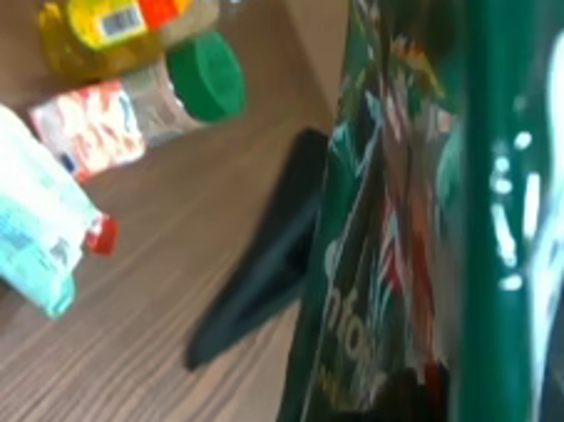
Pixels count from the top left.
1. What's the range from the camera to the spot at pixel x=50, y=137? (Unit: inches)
~21.1in.
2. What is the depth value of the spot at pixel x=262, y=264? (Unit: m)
~0.249m.
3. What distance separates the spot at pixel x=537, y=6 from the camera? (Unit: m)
~0.066m.
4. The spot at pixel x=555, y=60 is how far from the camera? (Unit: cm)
~6.8cm.
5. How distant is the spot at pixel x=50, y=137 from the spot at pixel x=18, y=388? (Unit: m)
~0.149m.
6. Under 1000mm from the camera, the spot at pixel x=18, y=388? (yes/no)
Yes.
